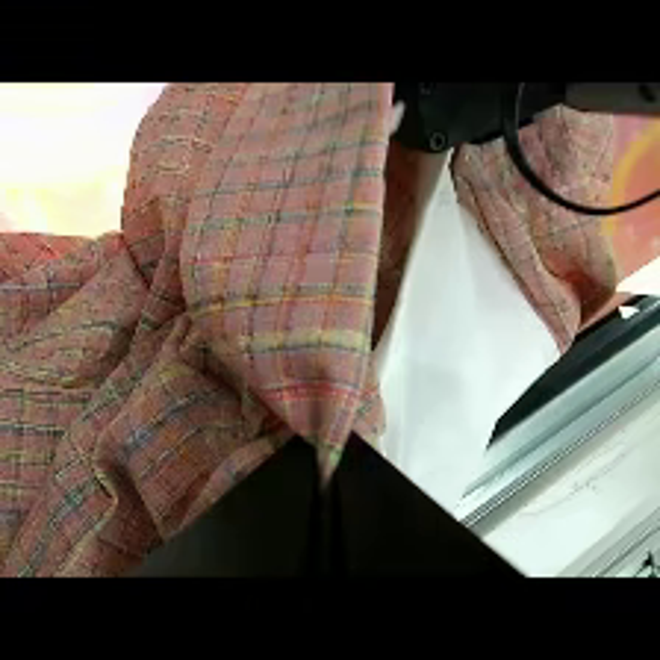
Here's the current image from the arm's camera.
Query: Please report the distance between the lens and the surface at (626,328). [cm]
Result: about 45.2 centimetres
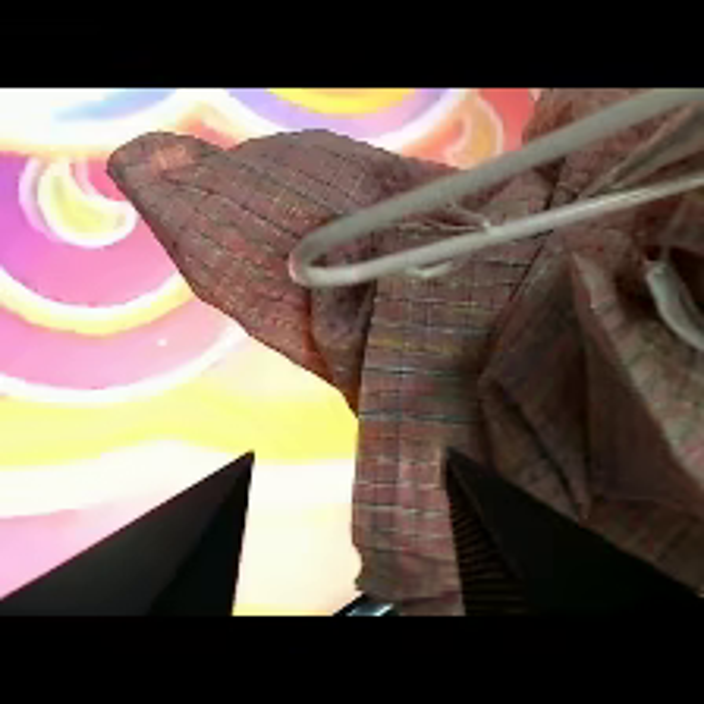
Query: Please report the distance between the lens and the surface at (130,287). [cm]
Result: about 36.1 centimetres
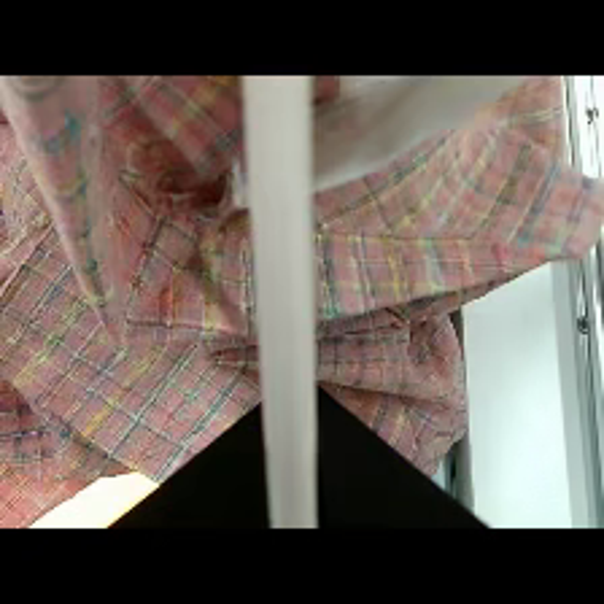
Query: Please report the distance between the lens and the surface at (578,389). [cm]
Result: about 37.2 centimetres
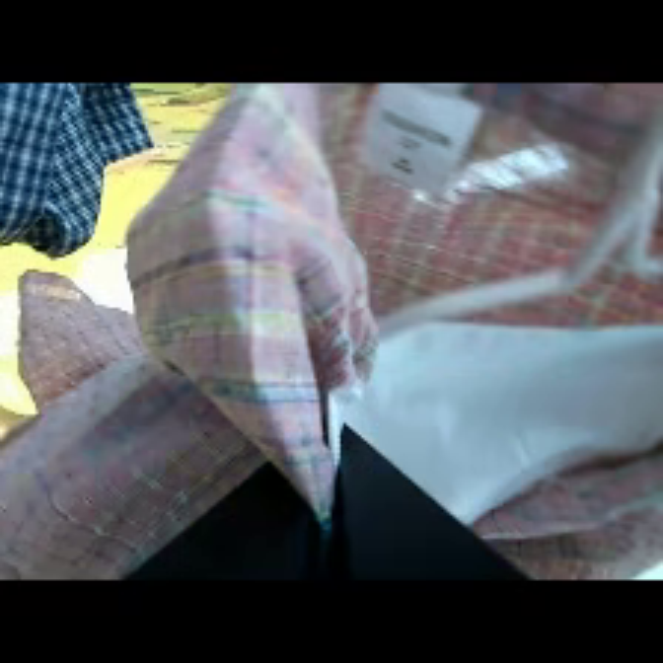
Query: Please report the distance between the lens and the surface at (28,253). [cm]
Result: about 51.8 centimetres
